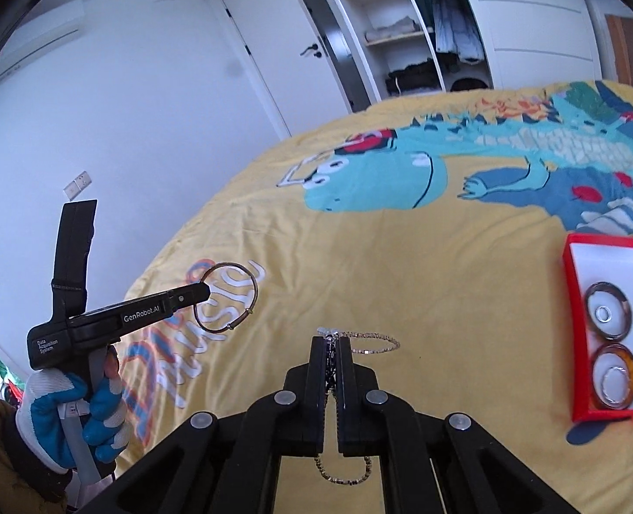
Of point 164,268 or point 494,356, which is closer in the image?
point 494,356

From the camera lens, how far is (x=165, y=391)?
318 millimetres

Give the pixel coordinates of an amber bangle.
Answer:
(615, 381)

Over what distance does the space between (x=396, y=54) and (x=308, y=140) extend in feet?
3.59

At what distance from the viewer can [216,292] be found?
18.07 inches

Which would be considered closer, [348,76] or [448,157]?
[448,157]

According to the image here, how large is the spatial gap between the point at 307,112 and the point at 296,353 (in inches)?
81.22

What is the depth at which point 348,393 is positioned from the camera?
0.08m

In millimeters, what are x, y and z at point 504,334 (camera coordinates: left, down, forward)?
(-185, 74, 208)

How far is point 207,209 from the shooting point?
37.58 inches

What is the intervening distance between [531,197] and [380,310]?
30.2 cm

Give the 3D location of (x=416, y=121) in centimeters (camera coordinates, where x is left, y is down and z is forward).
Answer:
(-29.6, -41.9, 70.4)

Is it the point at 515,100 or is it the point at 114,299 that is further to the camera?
the point at 114,299

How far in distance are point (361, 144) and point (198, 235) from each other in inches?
21.06

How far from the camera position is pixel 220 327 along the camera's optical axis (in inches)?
15.19

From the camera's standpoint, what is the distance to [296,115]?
2.04 m

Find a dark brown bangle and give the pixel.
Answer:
[608, 316]

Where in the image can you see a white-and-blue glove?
(47,420)

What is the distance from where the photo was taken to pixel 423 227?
36.6 centimetres

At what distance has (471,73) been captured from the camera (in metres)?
1.25

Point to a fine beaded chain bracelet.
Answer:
[374,342]
